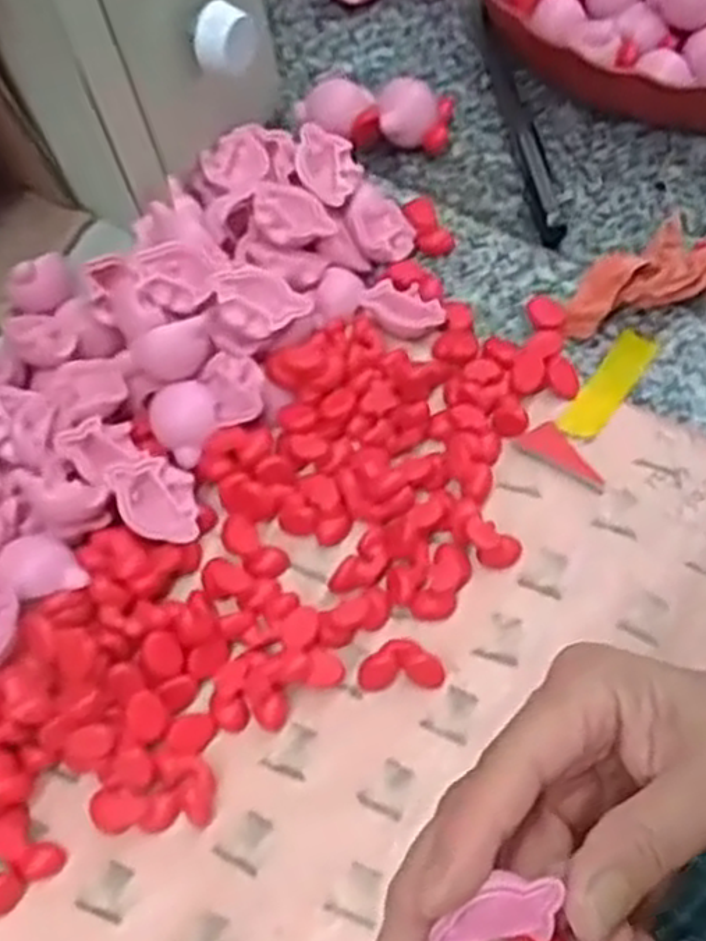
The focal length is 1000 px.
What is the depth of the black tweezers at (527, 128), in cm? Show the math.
Edges: (485, 8), (557, 250)
Real size parallel to the image plane ≈ 12.1 cm
Size in pixels = √((557 − 485)² + (250 − 8)²) = 252 px
Distance from the camera = focal length × real size ÷ size in pixels = 1000 × 12.1 ÷ 252 = 48.0 cm
